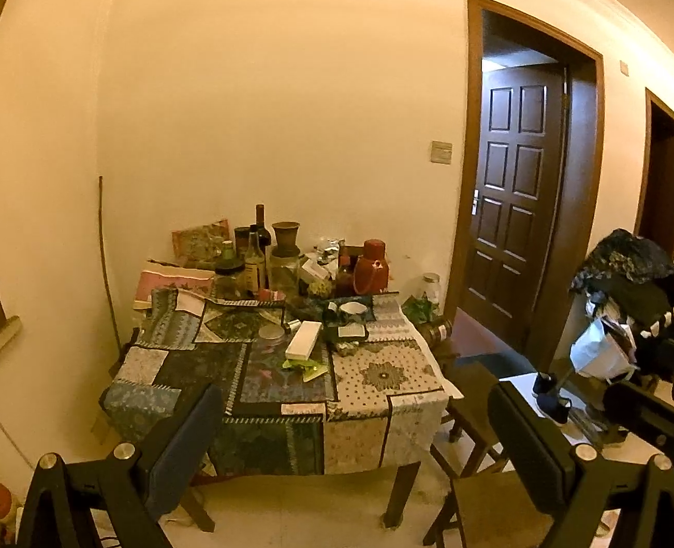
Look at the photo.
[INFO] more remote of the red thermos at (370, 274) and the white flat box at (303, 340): red thermos
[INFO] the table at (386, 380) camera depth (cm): 63.3
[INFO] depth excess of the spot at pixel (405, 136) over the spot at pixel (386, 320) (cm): 22.1
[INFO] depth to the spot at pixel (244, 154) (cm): 105.7
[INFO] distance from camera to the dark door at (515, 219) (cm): 180.2
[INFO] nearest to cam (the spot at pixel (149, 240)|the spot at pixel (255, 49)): spot at pixel (255, 49)
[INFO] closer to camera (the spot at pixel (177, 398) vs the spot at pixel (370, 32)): spot at pixel (177, 398)
